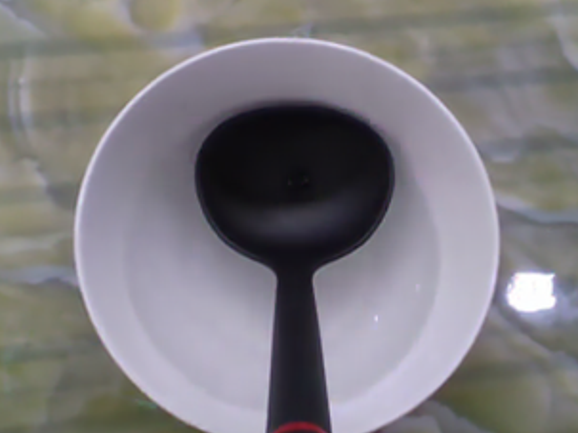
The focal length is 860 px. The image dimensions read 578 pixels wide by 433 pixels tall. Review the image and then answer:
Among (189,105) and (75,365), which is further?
(75,365)

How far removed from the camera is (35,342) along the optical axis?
432 mm

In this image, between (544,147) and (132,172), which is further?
(544,147)

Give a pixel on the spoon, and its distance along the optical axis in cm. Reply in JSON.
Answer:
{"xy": [294, 199], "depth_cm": 35.2}

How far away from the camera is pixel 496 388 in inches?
17.43

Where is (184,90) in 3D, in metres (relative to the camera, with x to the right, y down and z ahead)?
(-0.047, -0.057, 0.391)

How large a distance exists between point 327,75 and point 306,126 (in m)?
0.028

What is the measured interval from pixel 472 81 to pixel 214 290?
18.7 cm

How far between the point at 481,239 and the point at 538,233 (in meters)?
0.093

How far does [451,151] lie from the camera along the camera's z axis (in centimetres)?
39.2

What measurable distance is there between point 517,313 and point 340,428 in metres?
0.142

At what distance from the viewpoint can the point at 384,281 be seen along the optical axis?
43.0 centimetres

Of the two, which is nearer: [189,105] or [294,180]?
[294,180]

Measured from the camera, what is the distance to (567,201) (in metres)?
0.469

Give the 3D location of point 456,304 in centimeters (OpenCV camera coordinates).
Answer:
(7.7, 4.0, 39.1)

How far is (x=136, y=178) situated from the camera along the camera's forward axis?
15.73 inches

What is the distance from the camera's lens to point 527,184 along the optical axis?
470 millimetres

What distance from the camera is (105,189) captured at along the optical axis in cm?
37.8
